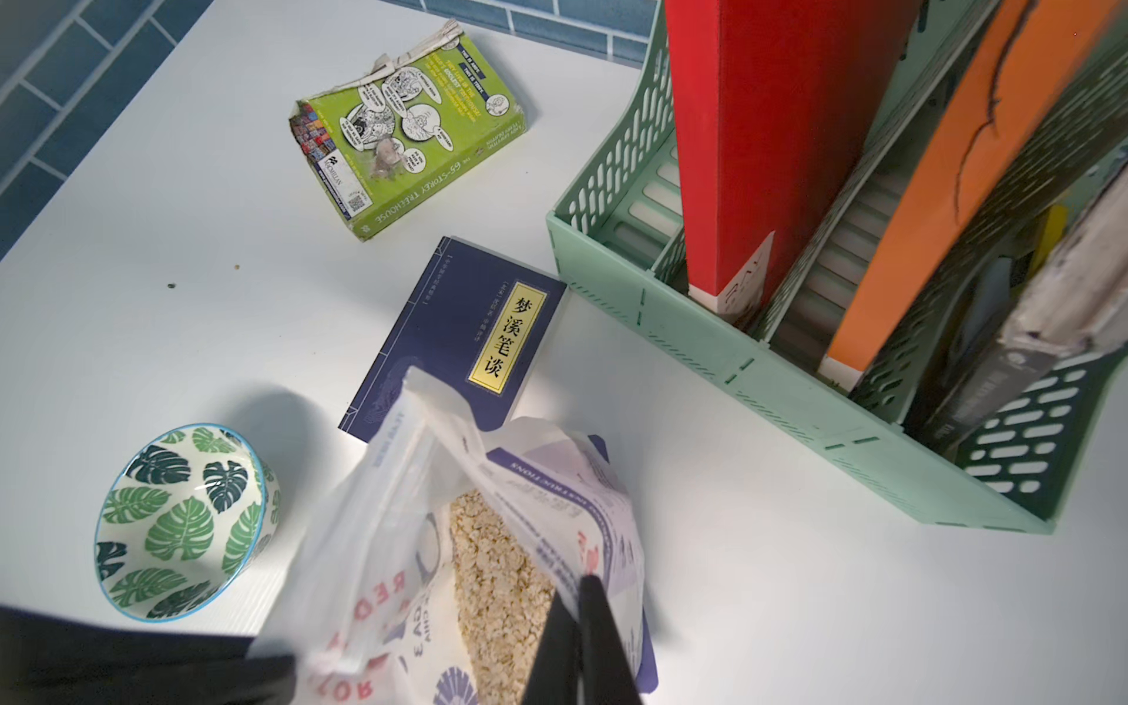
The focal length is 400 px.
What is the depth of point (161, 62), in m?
0.491
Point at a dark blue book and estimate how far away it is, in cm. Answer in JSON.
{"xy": [476, 316], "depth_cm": 35.4}
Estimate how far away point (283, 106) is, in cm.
45.5
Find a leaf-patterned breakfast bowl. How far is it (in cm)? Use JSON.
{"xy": [190, 510], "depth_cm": 31.4}
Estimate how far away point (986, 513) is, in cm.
22.0
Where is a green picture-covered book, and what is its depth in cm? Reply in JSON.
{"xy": [393, 133], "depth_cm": 38.3}
